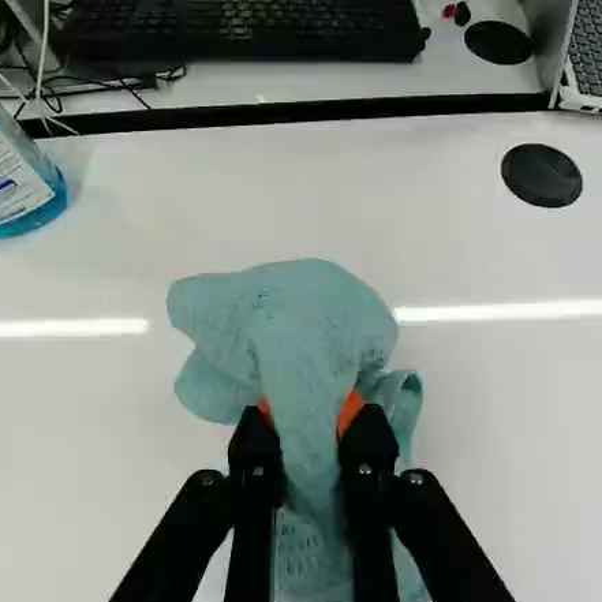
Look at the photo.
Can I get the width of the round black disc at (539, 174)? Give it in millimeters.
89 millimeters
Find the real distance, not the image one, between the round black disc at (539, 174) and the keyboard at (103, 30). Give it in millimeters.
529 millimeters
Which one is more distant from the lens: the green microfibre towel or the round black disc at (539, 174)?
the round black disc
